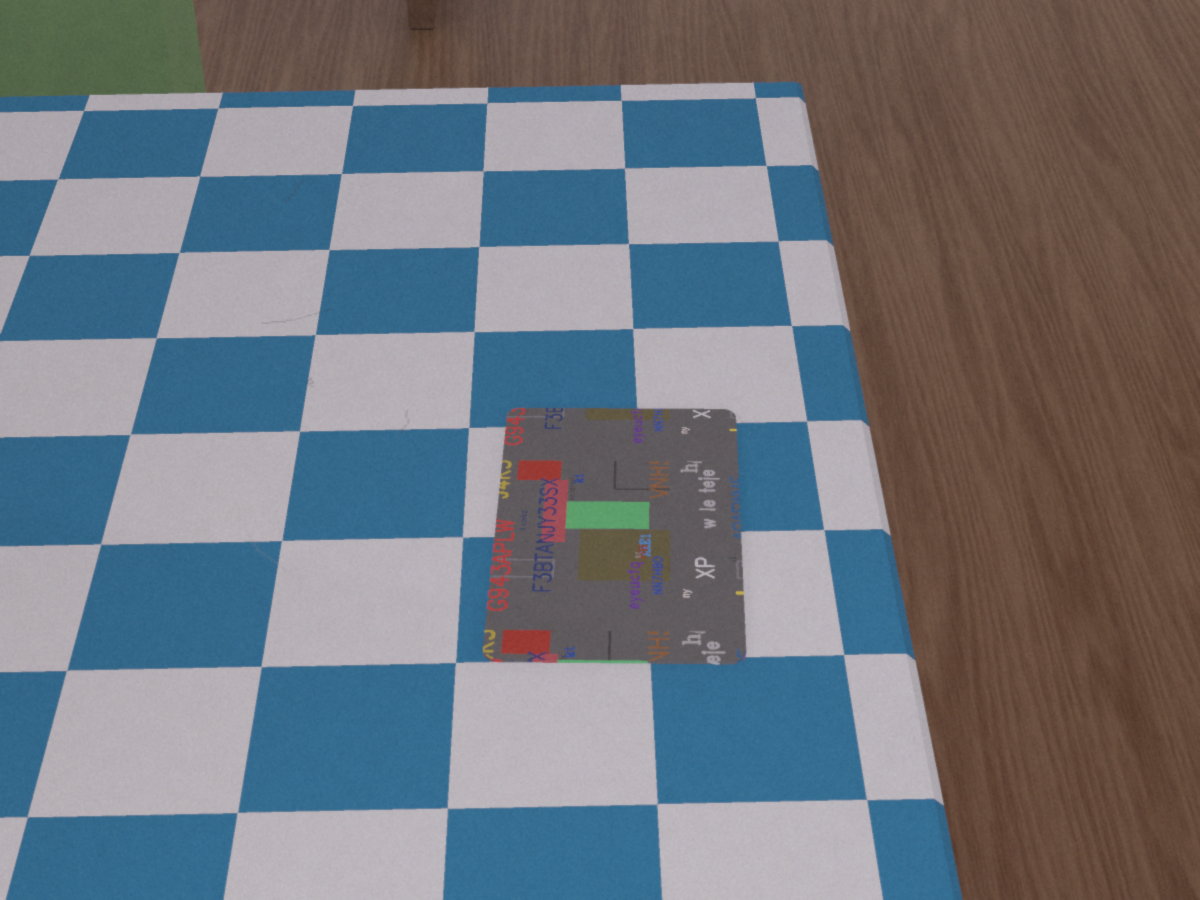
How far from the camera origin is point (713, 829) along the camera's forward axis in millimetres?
385

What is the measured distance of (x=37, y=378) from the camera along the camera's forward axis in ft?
1.648

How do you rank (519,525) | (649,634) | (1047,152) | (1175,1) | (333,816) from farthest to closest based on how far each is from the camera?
(1175,1) → (1047,152) → (519,525) → (649,634) → (333,816)

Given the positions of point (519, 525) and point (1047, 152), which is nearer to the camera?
point (519, 525)

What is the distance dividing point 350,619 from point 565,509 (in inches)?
2.22

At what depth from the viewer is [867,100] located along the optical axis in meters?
2.554

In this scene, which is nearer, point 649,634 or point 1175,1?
point 649,634

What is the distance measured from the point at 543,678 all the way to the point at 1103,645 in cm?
143.6

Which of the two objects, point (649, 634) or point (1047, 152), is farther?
point (1047, 152)

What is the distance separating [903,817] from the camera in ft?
1.270

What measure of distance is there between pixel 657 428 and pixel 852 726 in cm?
10.3

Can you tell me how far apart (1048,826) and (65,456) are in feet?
4.161

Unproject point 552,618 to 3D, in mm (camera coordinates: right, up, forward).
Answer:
(-10, -35, 431)

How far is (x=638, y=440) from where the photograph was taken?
0.478m

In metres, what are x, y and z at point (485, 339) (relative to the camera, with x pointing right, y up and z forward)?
(-0.028, 0.027, 0.513)

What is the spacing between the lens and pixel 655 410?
1.599ft

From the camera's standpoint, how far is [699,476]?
0.468 meters

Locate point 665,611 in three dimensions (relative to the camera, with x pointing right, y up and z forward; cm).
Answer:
(1.4, -3.4, 43.2)

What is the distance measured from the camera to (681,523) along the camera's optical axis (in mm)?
455

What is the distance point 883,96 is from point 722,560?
2.191 meters

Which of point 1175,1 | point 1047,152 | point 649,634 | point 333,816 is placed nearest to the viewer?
point 333,816

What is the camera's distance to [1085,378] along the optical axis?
2.087 metres

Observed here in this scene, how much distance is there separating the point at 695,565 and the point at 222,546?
10.3 cm
